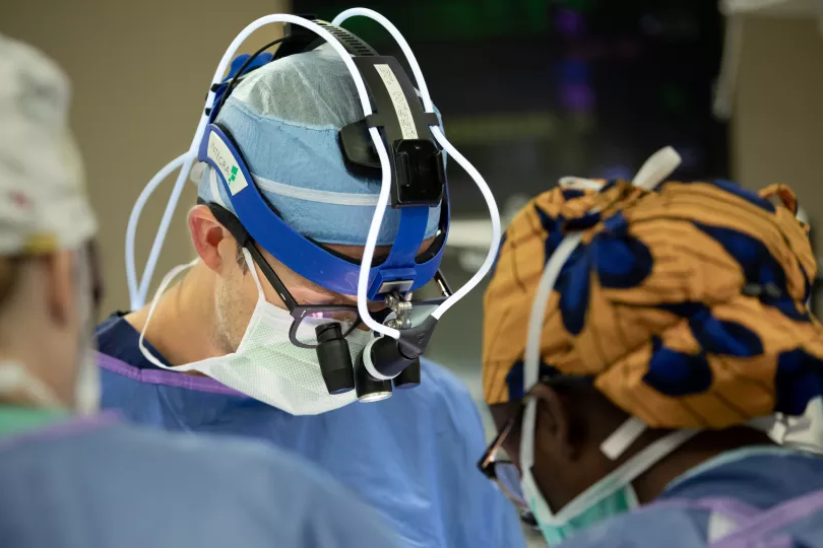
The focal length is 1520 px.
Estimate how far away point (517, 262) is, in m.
1.030
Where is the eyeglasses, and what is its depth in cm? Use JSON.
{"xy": [330, 312], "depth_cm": 113.6}
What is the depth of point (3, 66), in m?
0.779
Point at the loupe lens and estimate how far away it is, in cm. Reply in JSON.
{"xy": [334, 359], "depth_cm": 111.7}
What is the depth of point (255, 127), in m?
1.138
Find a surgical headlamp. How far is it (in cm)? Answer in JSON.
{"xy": [364, 151], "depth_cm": 110.6}
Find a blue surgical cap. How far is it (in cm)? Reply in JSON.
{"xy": [305, 149], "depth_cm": 111.7}
